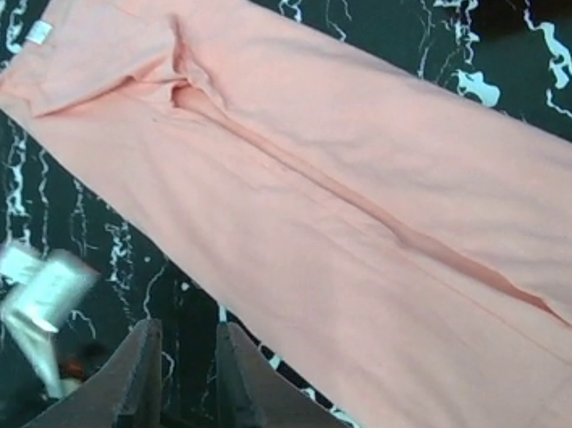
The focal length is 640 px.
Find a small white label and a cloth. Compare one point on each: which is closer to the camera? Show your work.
Small white label: at (37, 34), depth ≈ 71.8 cm
Cloth: at (437, 257), depth ≈ 41.8 cm
Compare the depths: 41.8 < 71.8
Closer: cloth
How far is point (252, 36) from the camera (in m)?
0.550
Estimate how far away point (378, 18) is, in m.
0.496
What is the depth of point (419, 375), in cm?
40.2
